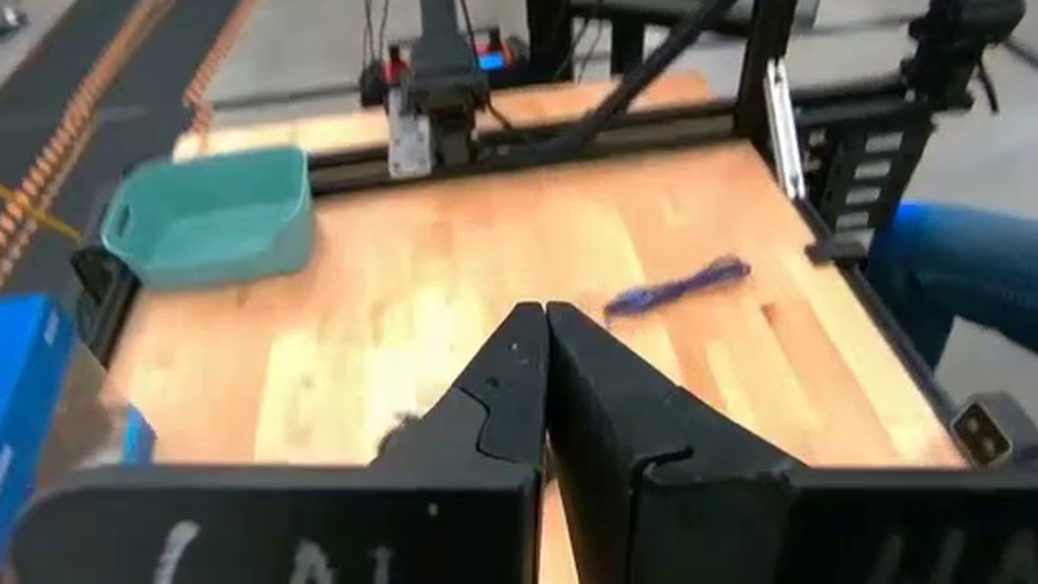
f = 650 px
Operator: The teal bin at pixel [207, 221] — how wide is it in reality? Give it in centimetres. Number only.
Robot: 21.2
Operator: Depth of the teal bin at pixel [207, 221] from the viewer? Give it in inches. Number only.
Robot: 30.0
